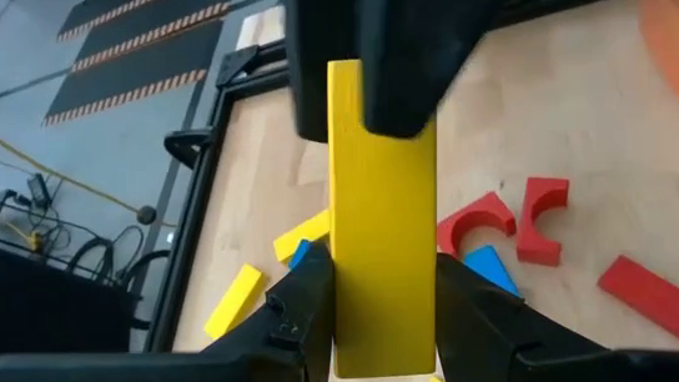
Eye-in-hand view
is the yellow bar @ (381, 222) closer than 0.2 m to the camera
True or false? True
Looking from the camera, how much further away is point (614, 107) than point (356, 340)? Use meters. A rough figure will do. Around 0.24 m
Quick check: how far is point (614, 107) from the yellow bar @ (381, 222)? Use meters. A rough figure will do. Around 0.34 m
Estimate depth: point (624, 10). Use meters. A rough figure will do. Around 0.38 m
